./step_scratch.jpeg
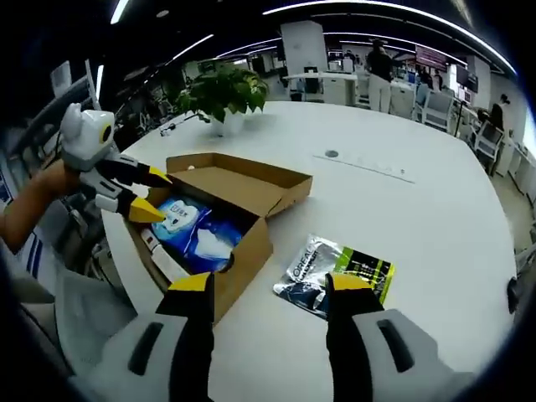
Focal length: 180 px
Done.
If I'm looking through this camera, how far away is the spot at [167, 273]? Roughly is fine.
Close to 8 inches.

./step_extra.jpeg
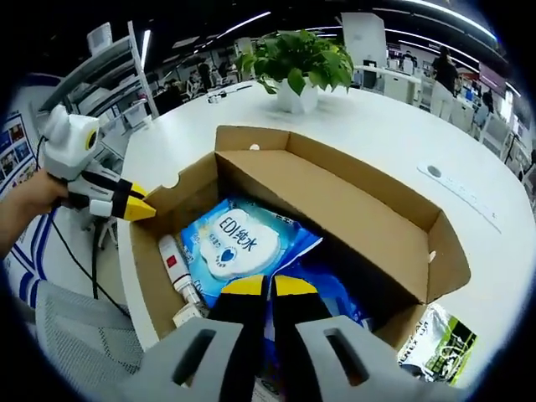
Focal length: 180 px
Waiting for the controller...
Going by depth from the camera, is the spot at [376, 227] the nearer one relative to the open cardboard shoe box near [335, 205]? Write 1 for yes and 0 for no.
1

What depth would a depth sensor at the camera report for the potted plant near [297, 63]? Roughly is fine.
About 15 inches.

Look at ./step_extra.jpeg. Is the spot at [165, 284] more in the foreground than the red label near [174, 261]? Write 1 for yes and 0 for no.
1

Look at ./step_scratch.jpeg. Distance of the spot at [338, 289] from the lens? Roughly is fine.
3 inches or so.

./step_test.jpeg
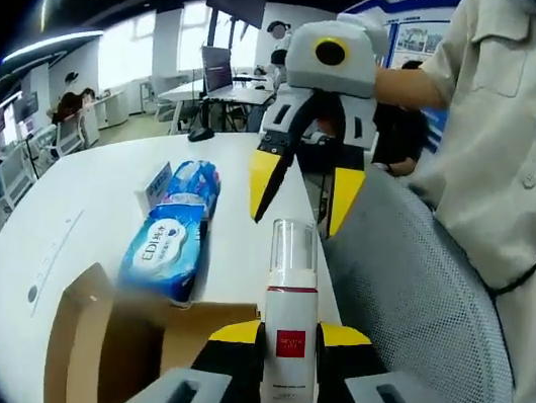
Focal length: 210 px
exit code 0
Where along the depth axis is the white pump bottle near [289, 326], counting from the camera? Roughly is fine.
Depth: 4 inches.

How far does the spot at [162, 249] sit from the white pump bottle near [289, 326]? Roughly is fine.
Close to 10 inches.

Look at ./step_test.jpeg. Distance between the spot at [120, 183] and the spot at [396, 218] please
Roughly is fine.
About 25 inches.

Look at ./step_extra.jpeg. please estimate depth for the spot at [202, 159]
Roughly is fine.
Its depth is about 9 inches.

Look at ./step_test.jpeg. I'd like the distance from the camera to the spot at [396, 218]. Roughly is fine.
It's roughly 11 inches from the lens.

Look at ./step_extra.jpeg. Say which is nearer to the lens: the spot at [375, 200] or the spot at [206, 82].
That would be the spot at [375, 200].

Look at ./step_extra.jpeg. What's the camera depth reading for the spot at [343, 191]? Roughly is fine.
Approximately 8 inches.

